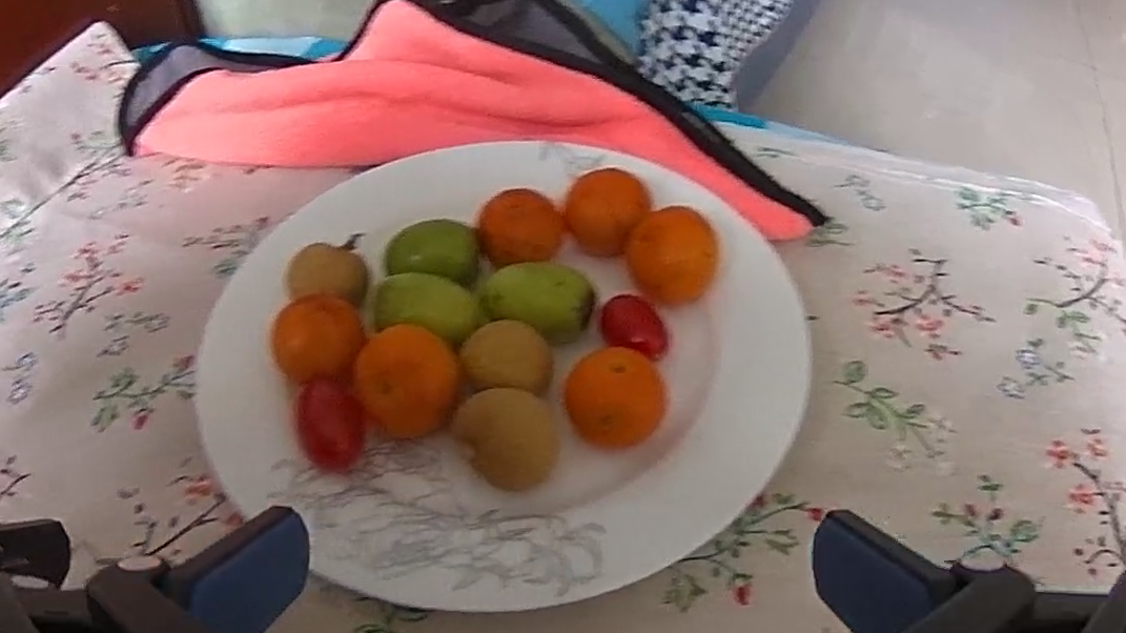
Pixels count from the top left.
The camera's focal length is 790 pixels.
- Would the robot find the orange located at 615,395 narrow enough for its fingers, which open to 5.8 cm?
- yes
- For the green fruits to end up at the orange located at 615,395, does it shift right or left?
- right
